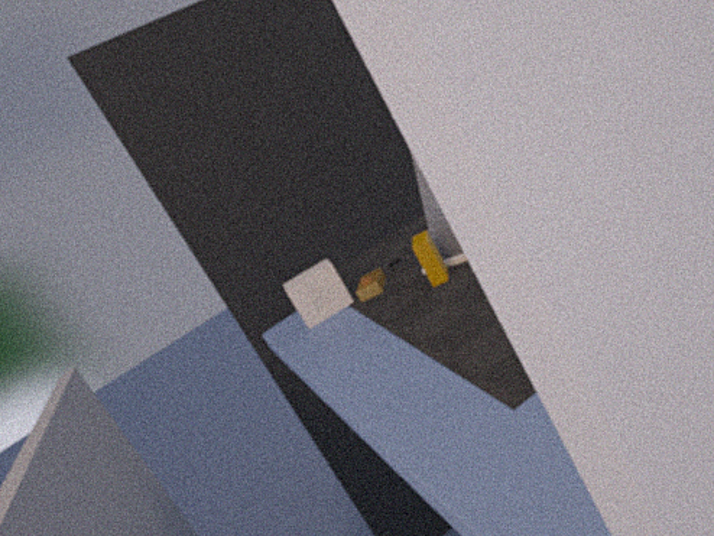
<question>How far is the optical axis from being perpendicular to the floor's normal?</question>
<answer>14 deg</answer>
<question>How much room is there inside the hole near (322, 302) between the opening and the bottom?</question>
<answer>5 millimetres</answer>
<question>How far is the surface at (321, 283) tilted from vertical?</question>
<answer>0 deg</answer>
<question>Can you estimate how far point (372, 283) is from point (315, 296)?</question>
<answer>82 millimetres</answer>
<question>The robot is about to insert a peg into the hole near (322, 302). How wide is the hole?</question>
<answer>21 millimetres</answer>
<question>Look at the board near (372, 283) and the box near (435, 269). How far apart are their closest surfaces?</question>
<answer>83 millimetres</answer>
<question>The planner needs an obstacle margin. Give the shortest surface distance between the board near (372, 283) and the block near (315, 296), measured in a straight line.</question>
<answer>15 millimetres</answer>
